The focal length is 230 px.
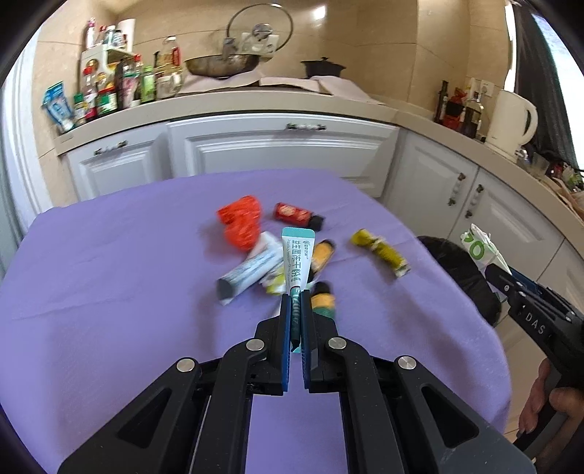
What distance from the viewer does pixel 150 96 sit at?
22.10 inches

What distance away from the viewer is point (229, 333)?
0.18 m

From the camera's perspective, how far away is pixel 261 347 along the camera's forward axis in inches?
2.99

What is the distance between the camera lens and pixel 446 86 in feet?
2.21

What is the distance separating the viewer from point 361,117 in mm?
662

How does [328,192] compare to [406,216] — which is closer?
[328,192]

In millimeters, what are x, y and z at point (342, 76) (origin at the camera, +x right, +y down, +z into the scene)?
(282, -992, 1024)

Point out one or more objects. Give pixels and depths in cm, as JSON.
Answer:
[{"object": "worktop", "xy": [108, 291], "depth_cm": 19.1}, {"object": "fat white tube", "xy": [252, 267], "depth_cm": 21.2}, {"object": "small red bottle", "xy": [298, 215], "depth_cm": 30.9}, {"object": "crumpled red bag", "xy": [238, 224], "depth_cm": 24.7}, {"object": "thin teal-and-white tube", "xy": [298, 260], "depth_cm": 13.7}, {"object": "twisted yellow wrapper", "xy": [380, 252], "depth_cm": 26.9}]

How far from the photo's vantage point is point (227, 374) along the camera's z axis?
61mm

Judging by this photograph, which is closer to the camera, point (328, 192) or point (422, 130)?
point (328, 192)

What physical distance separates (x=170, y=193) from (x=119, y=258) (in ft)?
0.57

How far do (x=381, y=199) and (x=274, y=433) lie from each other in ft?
3.19

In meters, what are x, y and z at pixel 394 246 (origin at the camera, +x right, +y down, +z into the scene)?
(0.143, 0.002, 0.299)

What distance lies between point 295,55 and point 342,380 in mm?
1334

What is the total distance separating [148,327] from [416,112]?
3.774 feet

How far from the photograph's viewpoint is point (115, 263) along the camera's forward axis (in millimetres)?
224

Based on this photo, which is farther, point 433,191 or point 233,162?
point 433,191

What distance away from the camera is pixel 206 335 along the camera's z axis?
0.18 meters
